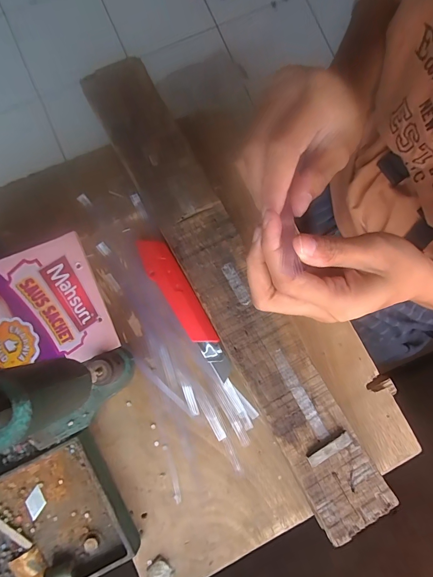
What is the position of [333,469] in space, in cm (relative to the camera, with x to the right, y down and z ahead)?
(10.9, 16.9, 30.3)

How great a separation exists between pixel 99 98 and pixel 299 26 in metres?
1.07

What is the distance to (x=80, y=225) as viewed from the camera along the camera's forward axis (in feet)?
1.27

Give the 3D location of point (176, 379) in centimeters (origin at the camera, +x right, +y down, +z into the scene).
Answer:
(-4.2, 9.9, 36.5)

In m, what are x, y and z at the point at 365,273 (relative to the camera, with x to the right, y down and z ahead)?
(0.087, -0.008, 0.193)

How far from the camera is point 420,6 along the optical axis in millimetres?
230

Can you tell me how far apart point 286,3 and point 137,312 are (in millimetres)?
1210

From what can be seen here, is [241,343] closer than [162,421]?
Yes

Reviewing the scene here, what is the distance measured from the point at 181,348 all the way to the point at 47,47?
1371mm

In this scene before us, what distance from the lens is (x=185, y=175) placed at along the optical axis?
354 millimetres

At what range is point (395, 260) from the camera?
0.636 feet

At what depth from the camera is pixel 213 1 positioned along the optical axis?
3.624 ft

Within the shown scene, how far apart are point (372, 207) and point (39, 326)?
36.7 cm

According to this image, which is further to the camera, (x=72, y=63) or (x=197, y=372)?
(x=72, y=63)

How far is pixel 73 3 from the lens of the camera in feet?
3.87

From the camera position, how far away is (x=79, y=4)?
1188mm

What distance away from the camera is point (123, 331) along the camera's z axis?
37.6 centimetres

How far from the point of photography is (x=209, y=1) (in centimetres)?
110.8

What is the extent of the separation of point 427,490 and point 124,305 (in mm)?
495

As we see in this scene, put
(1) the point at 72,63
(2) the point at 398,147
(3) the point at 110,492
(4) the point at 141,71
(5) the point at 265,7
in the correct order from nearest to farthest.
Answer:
(2) the point at 398,147 < (3) the point at 110,492 < (4) the point at 141,71 < (5) the point at 265,7 < (1) the point at 72,63

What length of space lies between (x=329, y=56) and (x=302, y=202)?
1.23 m

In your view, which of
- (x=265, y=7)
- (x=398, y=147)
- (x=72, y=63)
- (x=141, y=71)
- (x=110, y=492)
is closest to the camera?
(x=398, y=147)
